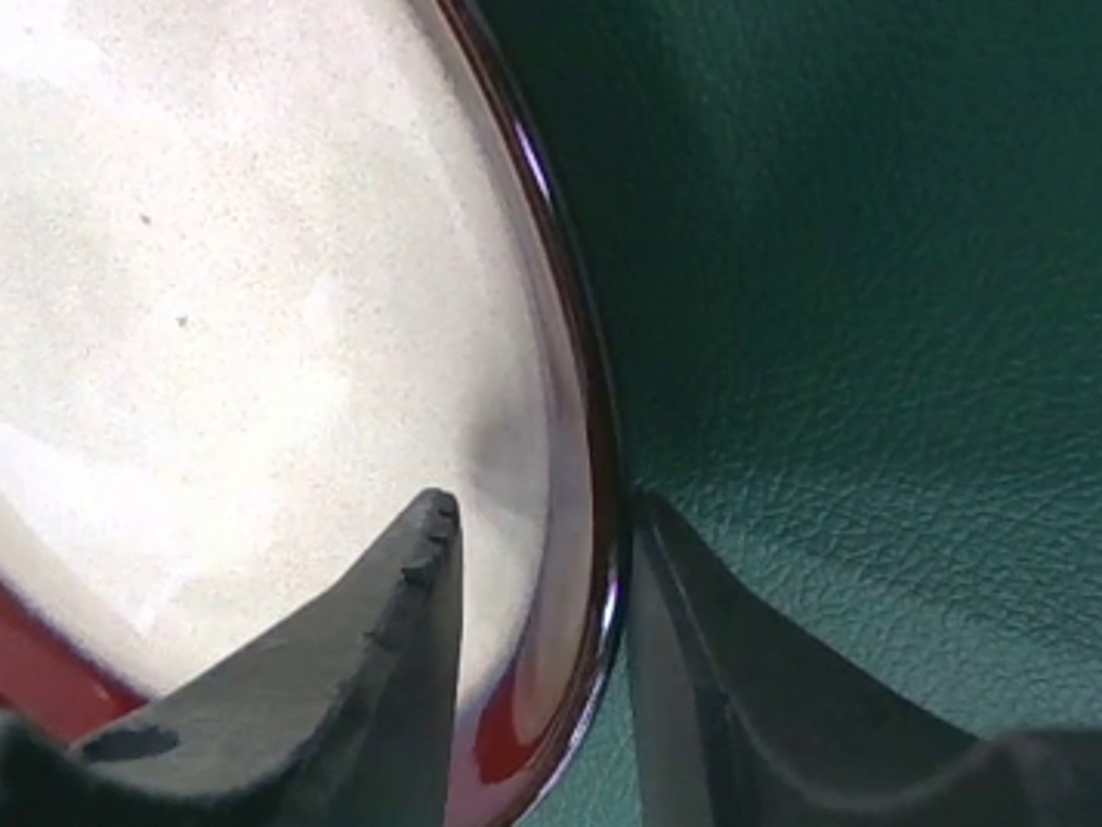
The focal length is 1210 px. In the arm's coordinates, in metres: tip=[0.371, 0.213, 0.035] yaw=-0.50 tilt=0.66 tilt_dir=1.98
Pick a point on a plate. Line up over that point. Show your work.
Plate: at (94, 162)
Spot straight below the gripper: (546, 511)
Offset right in the image ≈ -0.076 m
Offset up in the image ≈ 0.031 m
Image right, in the arm's axes = (cos(yaw), sin(yaw)) = (cos(-0.50), sin(-0.50)) = (0.878, -0.479)
Image up, in the arm's axes = (-sin(yaw), cos(yaw)) = (0.479, 0.878)
Move = offset right * image right + offset up * image up = -0.076 * (0.878, -0.479) + 0.031 * (0.479, 0.878) = (-0.052, 0.064) m
Target = tip + move = (0.371, 0.213) + (-0.052, 0.064) = (0.319, 0.277) m
Length of the move = sqrt((-0.052)^2 + 0.064^2) = 0.082 m
Lined up to begin with (within 0.02 m)? 0.082 >= 0.02, so no
